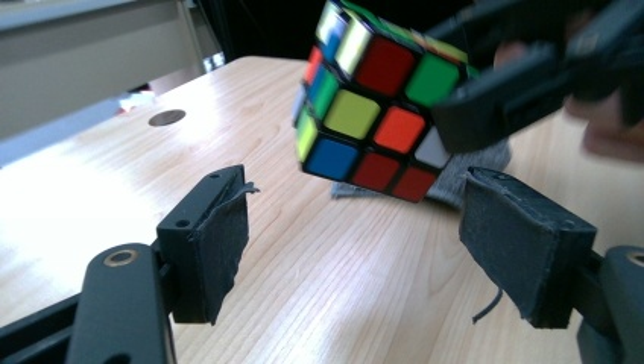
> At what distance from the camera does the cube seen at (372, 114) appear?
11.6 cm
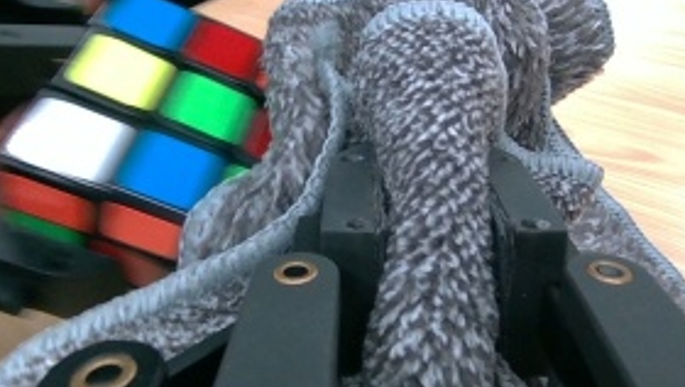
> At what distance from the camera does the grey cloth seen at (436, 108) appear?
8.1 cm
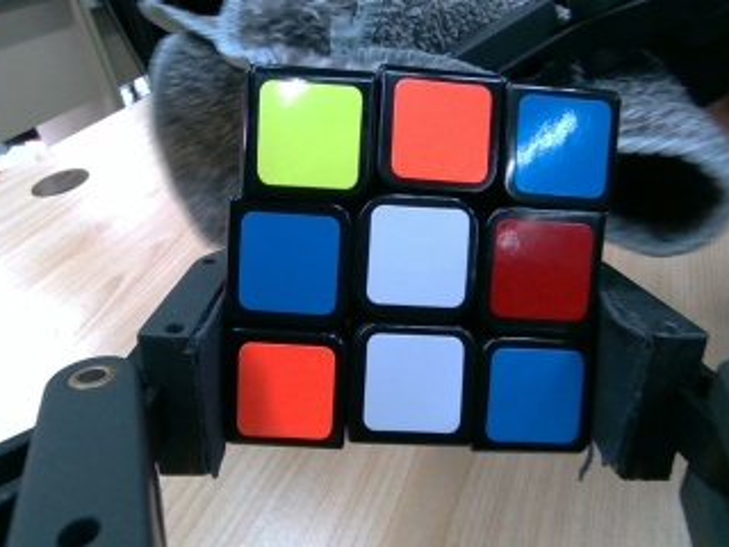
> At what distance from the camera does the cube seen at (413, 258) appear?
7.9 cm
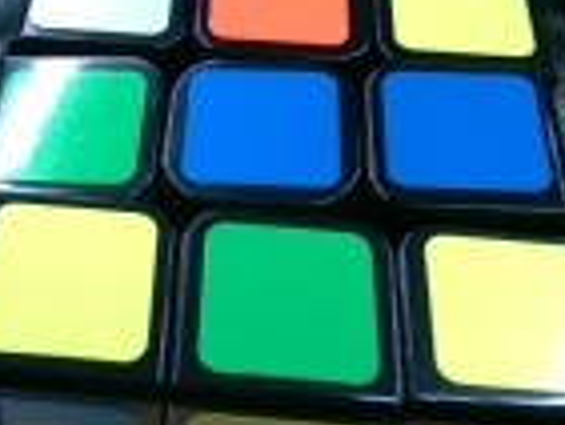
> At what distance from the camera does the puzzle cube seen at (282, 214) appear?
8.5 cm
